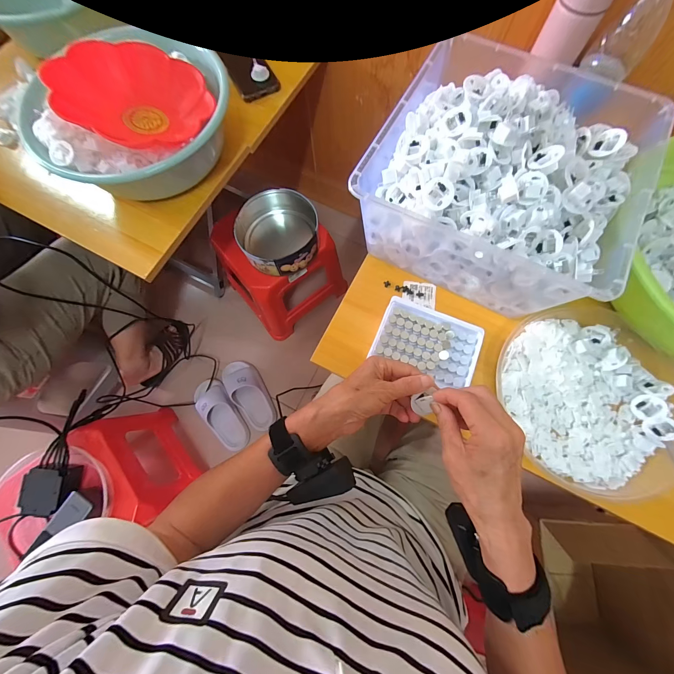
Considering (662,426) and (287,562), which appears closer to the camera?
(287,562)

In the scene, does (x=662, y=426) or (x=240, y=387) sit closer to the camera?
(x=662, y=426)

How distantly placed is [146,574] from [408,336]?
0.339m

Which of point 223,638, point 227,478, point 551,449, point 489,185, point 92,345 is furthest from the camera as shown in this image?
point 92,345

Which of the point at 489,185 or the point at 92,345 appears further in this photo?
the point at 92,345

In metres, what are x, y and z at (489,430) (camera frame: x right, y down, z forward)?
(0.124, 0.076, 0.242)

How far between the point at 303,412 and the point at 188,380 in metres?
0.783

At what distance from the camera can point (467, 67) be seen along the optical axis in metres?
0.410

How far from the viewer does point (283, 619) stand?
17.1 centimetres

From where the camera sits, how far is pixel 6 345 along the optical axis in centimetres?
57.0

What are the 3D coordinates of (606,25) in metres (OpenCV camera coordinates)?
(0.364, -0.420, 0.400)

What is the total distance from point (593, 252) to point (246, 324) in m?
0.914

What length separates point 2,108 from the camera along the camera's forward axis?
0.574 metres

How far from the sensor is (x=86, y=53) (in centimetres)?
43.5

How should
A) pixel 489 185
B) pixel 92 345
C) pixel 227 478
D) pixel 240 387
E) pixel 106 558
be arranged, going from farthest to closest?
pixel 240 387 → pixel 92 345 → pixel 489 185 → pixel 227 478 → pixel 106 558

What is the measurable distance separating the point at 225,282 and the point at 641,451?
102.8 cm

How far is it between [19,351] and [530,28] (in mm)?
1055

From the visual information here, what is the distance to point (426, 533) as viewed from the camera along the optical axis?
1.244 feet

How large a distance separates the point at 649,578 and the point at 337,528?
0.810m

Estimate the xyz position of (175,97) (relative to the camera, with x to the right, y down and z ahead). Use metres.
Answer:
(-0.259, -0.384, 0.476)

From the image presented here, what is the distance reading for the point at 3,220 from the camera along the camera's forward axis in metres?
0.704

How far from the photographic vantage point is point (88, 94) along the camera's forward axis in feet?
1.458

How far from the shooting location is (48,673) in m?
0.131
